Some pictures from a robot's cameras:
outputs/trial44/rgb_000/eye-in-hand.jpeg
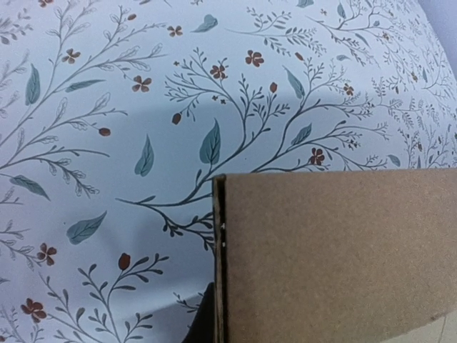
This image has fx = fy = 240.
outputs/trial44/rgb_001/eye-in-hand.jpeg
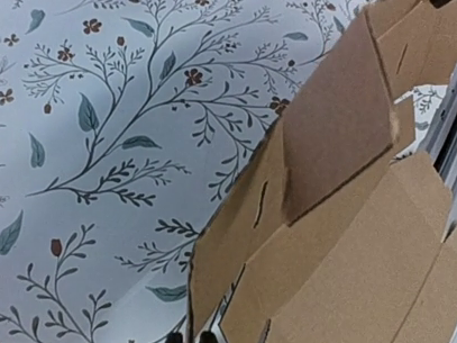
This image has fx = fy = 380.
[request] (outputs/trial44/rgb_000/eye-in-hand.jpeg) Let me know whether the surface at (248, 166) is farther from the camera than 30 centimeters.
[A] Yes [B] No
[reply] [B]
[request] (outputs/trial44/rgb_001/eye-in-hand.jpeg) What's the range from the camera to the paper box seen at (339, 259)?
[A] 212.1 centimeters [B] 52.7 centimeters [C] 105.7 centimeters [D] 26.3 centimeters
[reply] [D]
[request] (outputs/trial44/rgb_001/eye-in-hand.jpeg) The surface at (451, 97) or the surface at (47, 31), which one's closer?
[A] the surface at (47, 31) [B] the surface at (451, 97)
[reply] [A]
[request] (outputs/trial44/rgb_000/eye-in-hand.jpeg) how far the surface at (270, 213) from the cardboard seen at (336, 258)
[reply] 2.0 centimeters.
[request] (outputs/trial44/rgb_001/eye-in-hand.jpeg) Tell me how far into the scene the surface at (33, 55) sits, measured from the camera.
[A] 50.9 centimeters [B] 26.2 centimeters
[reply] [B]
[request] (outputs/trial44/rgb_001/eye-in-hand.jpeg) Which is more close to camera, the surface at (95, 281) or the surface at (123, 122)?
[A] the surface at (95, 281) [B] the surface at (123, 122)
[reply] [A]
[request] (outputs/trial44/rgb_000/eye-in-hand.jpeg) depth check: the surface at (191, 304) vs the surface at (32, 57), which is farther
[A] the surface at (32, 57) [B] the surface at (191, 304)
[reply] [A]
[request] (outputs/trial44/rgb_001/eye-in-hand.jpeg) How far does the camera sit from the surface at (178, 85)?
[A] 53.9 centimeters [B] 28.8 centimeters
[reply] [B]
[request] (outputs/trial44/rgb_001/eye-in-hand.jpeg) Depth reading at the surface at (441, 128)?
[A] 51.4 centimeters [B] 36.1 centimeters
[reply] [B]
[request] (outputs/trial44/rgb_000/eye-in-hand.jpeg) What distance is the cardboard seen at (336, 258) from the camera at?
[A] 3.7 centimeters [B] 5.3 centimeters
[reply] [B]
